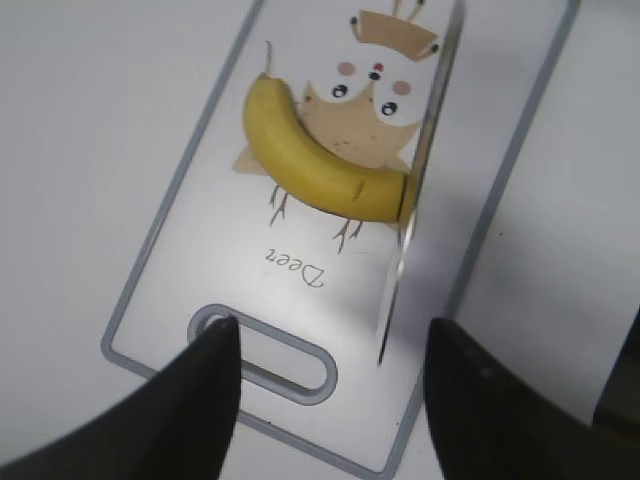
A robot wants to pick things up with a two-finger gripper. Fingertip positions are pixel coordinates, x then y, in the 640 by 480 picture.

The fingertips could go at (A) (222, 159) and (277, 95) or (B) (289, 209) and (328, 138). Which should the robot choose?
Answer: B

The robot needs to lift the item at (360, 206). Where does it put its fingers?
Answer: [[280, 207], [335, 140]]

